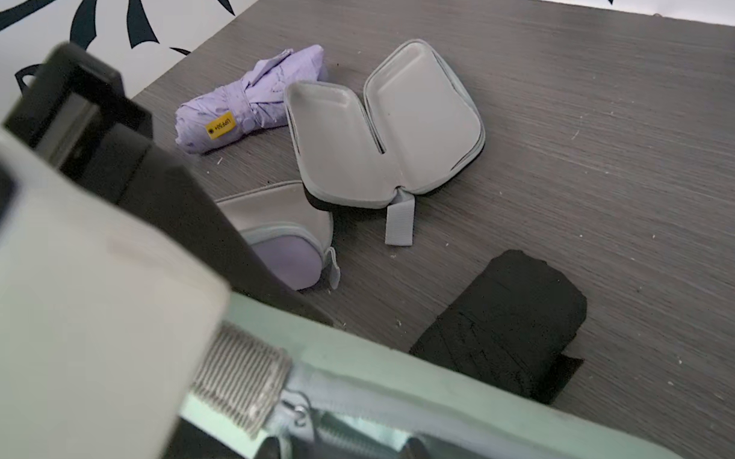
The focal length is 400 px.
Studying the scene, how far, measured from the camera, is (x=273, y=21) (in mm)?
608

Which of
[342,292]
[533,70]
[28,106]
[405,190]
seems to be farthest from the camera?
[533,70]

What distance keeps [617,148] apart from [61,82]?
365 mm

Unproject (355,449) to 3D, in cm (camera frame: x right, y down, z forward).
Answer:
(-0.3, 4.9, 9.8)

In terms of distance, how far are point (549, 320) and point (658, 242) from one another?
0.11 m

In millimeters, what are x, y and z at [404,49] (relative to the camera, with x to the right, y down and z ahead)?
(37, -174, 418)

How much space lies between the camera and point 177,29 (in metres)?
0.63

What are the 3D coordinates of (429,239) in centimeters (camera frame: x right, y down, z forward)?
(4.8, 0.7, 32.2)

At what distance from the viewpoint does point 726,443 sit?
212 millimetres

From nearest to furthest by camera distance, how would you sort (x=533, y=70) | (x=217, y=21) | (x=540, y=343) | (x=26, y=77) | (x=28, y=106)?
(x=28, y=106)
(x=540, y=343)
(x=533, y=70)
(x=26, y=77)
(x=217, y=21)

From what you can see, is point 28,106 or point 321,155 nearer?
point 28,106

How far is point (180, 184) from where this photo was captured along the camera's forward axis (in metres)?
0.10

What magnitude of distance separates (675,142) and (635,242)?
0.328ft

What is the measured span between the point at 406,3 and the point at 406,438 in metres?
0.56

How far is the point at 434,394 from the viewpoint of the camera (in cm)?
10.2

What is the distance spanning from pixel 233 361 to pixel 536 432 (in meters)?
0.08

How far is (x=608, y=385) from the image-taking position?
0.24m

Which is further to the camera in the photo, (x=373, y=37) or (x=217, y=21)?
(x=217, y=21)

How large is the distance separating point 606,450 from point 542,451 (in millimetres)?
18

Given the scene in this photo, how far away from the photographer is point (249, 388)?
0.329 feet

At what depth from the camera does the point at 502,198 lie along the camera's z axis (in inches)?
12.94

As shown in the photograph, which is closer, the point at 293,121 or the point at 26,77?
the point at 293,121

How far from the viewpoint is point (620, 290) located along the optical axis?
0.877 ft
